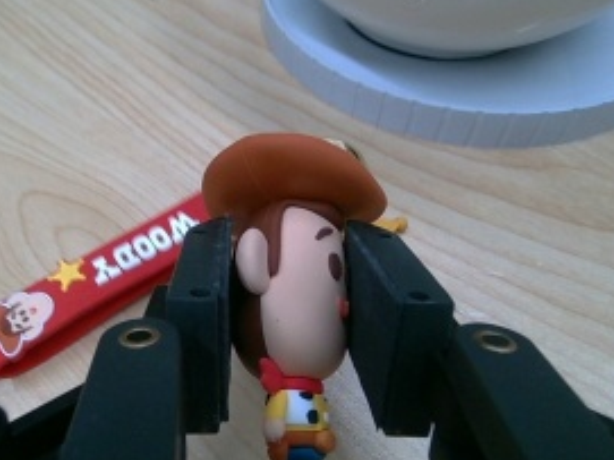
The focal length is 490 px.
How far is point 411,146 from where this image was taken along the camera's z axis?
0.575ft

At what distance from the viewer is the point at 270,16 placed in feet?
0.645

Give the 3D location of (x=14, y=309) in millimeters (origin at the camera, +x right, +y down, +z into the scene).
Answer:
(-77, 21, 121)

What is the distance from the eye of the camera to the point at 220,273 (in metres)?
0.083

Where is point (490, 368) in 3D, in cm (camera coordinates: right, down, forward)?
(2.4, 1.8, 6.8)

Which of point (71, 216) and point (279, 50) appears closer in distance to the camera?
point (71, 216)

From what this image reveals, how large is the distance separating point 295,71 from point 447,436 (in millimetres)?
150

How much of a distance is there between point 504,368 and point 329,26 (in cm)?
15.8

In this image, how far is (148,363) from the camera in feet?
0.209

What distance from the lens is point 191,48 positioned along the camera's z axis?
0.204 meters

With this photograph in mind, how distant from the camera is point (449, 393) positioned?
76mm

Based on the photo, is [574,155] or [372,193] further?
[574,155]

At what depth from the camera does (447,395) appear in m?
0.077

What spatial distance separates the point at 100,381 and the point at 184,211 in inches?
3.25

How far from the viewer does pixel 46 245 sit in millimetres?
146

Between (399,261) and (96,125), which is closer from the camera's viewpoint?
(399,261)

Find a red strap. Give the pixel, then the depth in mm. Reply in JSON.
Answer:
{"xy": [91, 282], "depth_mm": 127}

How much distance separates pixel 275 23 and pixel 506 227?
0.114m
